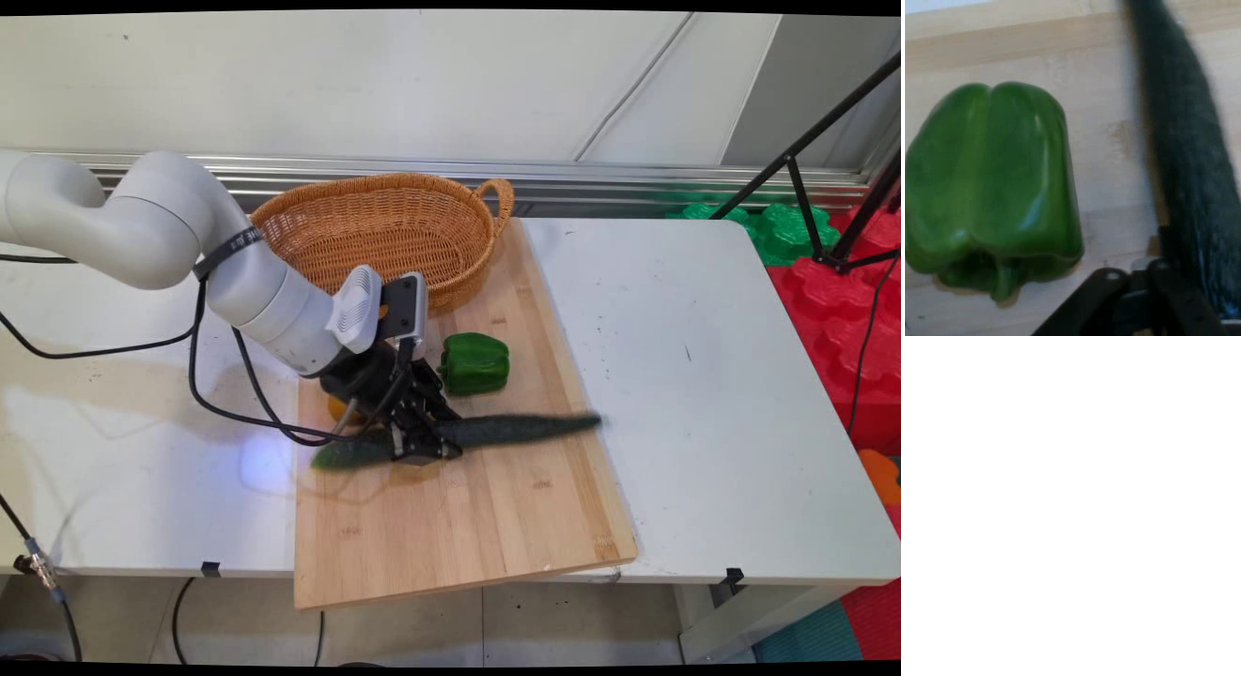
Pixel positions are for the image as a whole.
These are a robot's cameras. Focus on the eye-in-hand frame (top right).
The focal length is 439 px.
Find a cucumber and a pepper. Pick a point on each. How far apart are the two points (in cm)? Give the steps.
Cucumber: at (1191, 145), depth ≈ 16.8 cm
Pepper: at (989, 182), depth ≈ 16.3 cm
Offset across the image ≈ 7.6 cm
Depth offset = 16.8 - 16.3 = 0.5 cm
Distance = √(offset across the image² + depth offset²) = √(7.6² + 0.5²) = 7.6 cm
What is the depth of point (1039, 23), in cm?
26.1
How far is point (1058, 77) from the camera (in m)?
0.25
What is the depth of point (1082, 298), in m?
0.12
